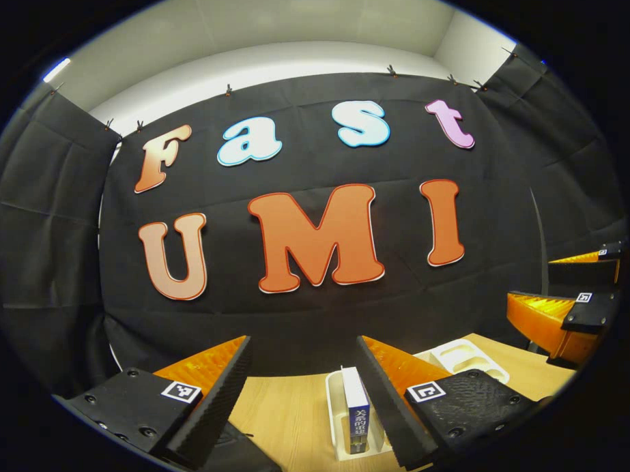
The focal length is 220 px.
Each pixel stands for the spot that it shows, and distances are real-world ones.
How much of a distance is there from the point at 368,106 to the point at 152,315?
120.7 centimetres

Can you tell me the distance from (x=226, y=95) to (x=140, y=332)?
3.927 feet

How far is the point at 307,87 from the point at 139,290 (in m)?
1.118

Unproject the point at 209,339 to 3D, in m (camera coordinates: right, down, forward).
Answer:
(-0.359, 0.408, 0.614)

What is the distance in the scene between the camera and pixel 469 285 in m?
0.583

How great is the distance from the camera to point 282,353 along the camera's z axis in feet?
2.054

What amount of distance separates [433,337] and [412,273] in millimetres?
308

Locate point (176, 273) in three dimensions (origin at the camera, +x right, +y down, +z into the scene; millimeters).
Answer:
(-470, 143, 625)

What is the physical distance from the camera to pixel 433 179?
0.611m

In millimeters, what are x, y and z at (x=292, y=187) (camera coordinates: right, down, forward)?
(-66, -162, 630)

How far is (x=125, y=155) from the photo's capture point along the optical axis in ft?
2.201

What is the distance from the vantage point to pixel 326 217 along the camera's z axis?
0.618m

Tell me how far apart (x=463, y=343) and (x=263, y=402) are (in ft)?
1.978

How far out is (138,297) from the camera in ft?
2.024

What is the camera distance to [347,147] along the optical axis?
63.7 cm

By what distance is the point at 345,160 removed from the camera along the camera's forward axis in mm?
633

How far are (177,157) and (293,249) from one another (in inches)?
23.92

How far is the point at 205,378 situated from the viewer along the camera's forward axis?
0.071 meters
